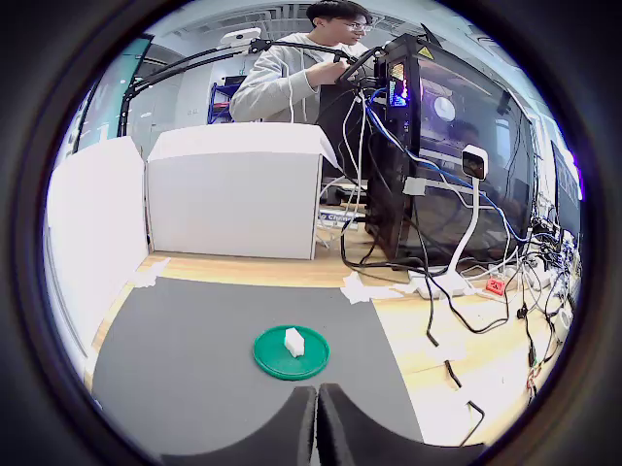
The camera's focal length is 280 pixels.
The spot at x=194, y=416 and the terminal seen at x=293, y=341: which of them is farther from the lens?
The terminal seen at x=293, y=341
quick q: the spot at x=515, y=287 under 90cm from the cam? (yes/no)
Yes
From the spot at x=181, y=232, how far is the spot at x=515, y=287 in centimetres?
71.9cm
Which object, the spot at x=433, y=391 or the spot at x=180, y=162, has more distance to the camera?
The spot at x=180, y=162
